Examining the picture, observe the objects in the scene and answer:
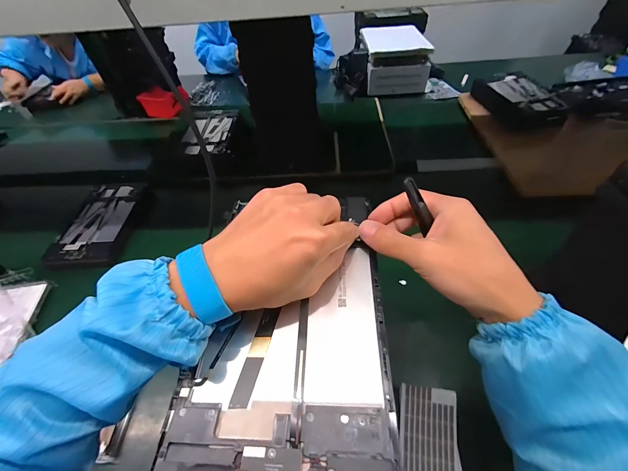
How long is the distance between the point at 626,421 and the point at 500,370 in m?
0.06

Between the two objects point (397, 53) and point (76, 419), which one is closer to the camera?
point (76, 419)

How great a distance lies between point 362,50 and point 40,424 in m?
1.12

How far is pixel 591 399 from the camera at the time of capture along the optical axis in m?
0.17

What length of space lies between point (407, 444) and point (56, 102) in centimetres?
164.2

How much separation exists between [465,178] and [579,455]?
634 mm

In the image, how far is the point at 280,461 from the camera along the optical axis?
0.16 m

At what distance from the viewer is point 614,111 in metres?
0.79

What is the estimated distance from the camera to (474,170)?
0.69 m

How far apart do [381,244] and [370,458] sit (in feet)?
0.47

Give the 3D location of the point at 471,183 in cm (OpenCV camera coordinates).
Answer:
(39.2, -12.9, 69.0)

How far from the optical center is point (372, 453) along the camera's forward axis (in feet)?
0.53

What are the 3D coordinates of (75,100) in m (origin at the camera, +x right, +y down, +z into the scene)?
(-1.007, -0.572, 1.170)

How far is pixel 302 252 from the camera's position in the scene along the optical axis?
17.9 cm

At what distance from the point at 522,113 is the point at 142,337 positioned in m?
0.99

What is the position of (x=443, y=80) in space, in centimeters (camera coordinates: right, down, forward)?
(50.4, -60.6, 108.1)

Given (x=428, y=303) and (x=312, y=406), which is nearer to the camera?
(x=312, y=406)

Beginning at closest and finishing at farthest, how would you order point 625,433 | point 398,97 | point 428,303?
point 625,433 < point 428,303 < point 398,97

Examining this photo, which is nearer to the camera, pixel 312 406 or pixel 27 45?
pixel 312 406

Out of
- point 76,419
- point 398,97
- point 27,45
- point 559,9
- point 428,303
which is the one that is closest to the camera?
point 76,419

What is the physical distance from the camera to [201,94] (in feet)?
3.68

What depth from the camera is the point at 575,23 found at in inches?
59.20

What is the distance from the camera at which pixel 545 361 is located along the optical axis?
0.555 ft
